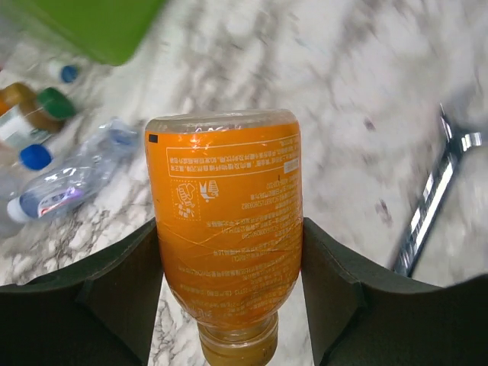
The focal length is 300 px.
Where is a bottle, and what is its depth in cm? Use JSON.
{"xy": [226, 175], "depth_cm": 9.8}
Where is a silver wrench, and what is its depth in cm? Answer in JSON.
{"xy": [461, 139], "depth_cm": 25.1}
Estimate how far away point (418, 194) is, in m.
0.254
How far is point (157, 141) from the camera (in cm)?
10.1
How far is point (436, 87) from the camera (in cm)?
26.8
